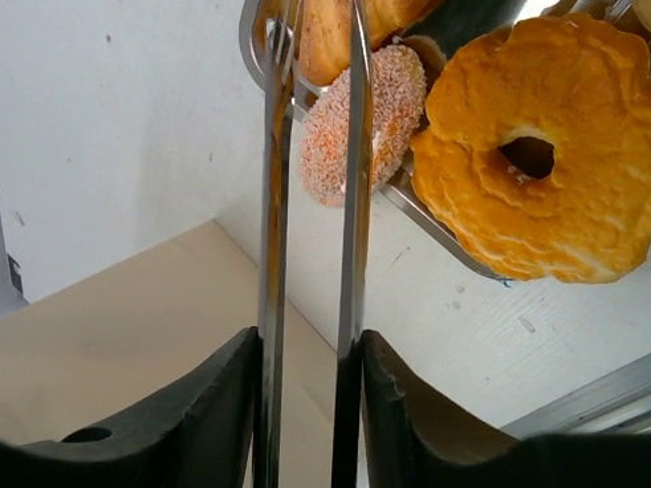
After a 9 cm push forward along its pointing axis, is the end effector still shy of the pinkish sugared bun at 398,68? Yep.
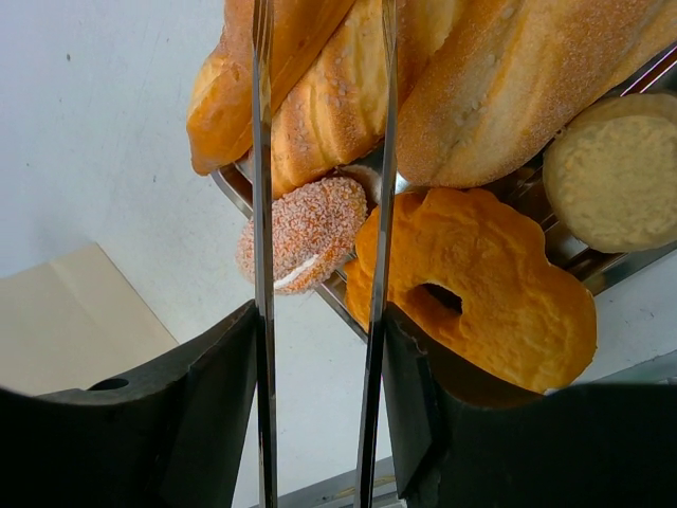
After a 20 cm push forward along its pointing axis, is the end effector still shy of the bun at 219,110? Nope.
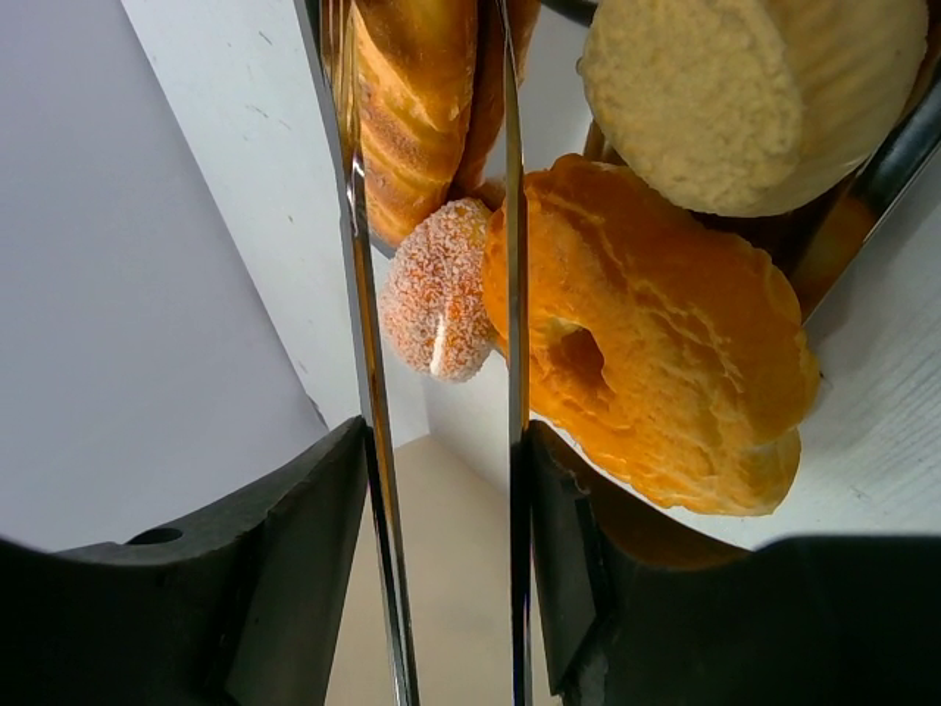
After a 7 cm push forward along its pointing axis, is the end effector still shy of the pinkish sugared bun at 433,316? Yep.
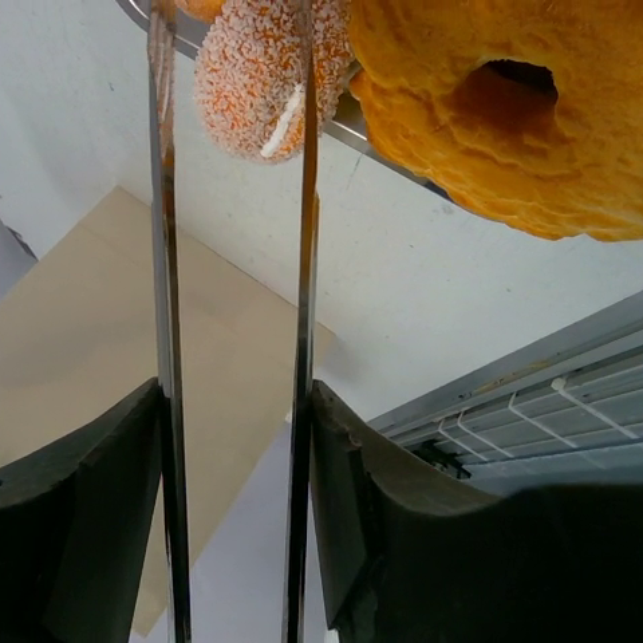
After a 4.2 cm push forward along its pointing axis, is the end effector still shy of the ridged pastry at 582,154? Yep.
